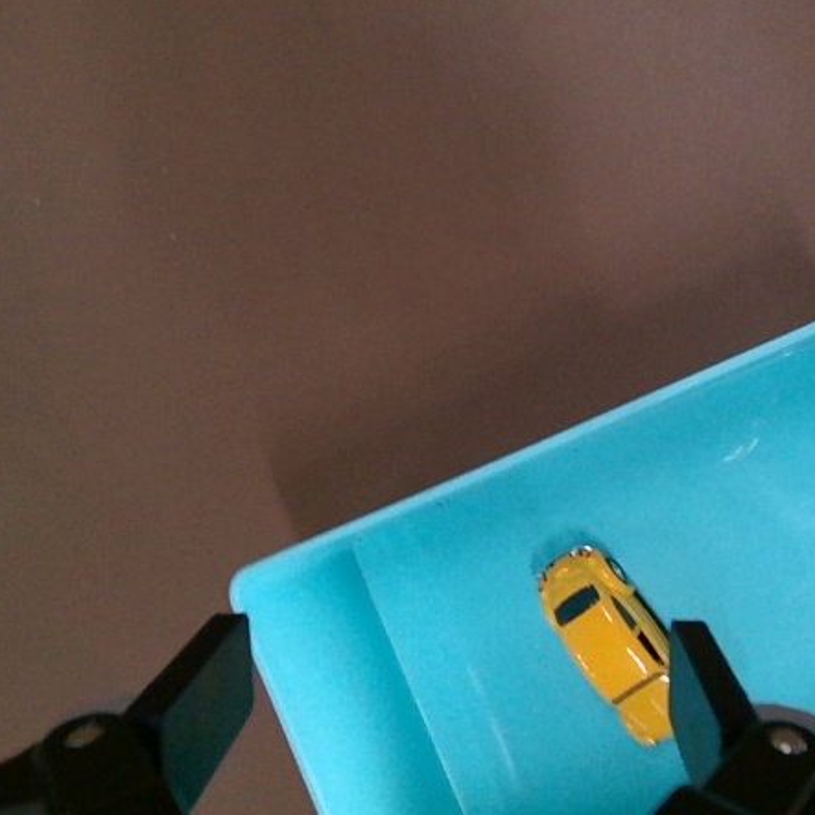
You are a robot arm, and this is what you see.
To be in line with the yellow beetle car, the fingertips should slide 2 in right.
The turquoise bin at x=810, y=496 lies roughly 10 in from the fingertips.
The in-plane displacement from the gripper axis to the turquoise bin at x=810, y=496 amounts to 6 in right and 1 in down.
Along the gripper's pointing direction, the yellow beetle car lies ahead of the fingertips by 7 in.
